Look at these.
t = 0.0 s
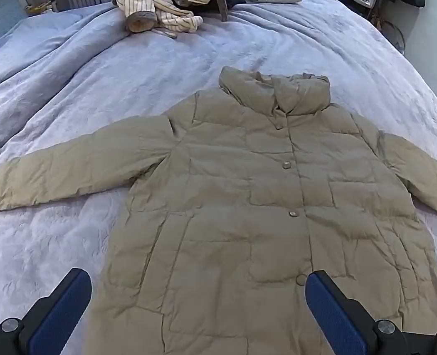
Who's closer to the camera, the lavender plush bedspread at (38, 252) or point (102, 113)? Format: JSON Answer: {"estimate": "lavender plush bedspread at (38, 252)"}
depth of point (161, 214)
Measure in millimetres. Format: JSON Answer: {"estimate_mm": 375}
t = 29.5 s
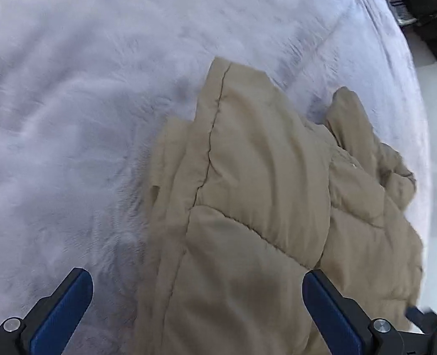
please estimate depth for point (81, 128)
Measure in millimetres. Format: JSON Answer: {"estimate_mm": 157}
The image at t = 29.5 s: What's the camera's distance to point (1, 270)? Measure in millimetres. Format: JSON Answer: {"estimate_mm": 106}
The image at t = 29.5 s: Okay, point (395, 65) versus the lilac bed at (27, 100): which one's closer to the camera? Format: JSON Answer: {"estimate": "lilac bed at (27, 100)"}
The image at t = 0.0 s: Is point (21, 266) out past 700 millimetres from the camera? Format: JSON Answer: {"estimate": false}
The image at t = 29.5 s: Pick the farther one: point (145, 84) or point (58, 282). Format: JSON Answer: {"estimate": "point (145, 84)"}
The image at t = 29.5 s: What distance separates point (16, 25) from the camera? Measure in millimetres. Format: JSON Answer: {"estimate_mm": 120}
